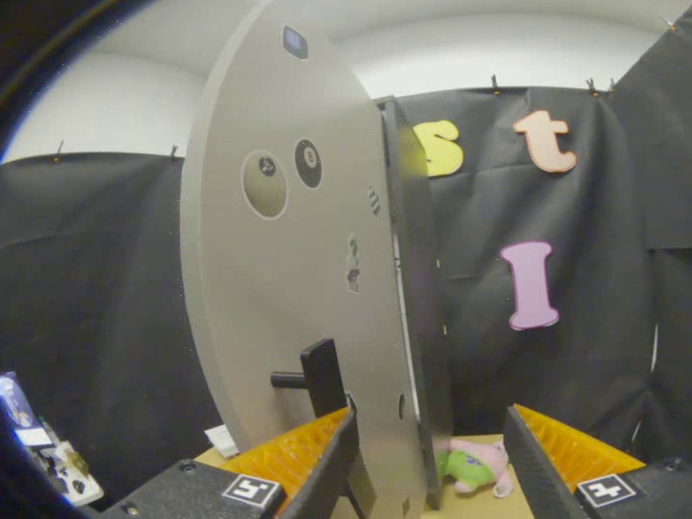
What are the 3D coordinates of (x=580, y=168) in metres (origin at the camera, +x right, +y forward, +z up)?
(0.745, 0.797, 0.393)

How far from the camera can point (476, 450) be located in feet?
1.871

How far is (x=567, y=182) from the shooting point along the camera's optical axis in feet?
2.686

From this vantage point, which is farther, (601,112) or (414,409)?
(601,112)

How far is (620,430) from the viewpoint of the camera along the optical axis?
0.633 meters

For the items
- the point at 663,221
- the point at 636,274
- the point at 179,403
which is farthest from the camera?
the point at 179,403

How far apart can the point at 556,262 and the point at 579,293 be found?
0.140 m

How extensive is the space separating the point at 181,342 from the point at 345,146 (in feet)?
4.220

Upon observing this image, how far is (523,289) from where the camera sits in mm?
853

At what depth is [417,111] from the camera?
41.59 inches

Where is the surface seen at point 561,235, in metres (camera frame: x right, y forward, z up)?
(0.660, 0.815, 0.111)

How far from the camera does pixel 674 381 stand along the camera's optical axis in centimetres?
47.1

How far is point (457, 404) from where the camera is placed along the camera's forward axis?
2.975 feet

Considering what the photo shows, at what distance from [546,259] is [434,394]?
25.15 inches

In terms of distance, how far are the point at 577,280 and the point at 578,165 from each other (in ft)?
1.509

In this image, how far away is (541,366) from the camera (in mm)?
812

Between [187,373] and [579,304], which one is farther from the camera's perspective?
[187,373]

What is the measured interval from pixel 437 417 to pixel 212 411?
1.174 m

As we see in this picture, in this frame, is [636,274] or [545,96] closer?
[636,274]

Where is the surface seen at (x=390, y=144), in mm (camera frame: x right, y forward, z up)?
(60, 479, 217)

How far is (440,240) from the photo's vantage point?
0.978 m

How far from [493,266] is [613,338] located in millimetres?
505

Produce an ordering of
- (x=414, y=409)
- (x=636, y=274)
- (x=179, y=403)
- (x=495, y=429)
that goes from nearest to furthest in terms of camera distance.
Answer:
(x=414, y=409), (x=636, y=274), (x=495, y=429), (x=179, y=403)
